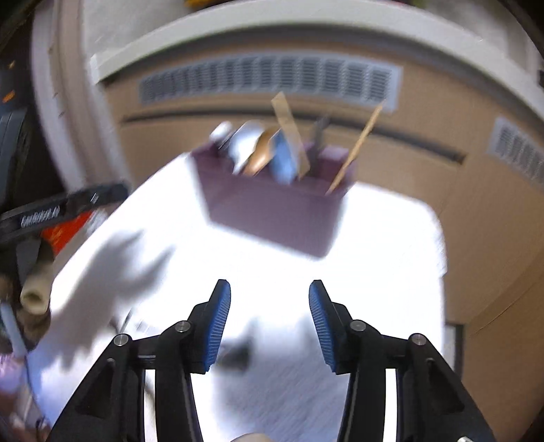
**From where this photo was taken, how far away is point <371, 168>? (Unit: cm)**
Around 35.5 cm.

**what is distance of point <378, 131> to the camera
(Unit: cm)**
I'd say 31.5 cm.

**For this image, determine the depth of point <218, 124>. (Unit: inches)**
Estimated at 16.6 in.

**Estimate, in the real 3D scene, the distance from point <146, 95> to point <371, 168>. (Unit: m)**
Somewhere around 0.560 m.

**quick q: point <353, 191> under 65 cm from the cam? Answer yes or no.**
Yes

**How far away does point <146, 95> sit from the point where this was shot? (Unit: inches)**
Its depth is about 16.5 in.

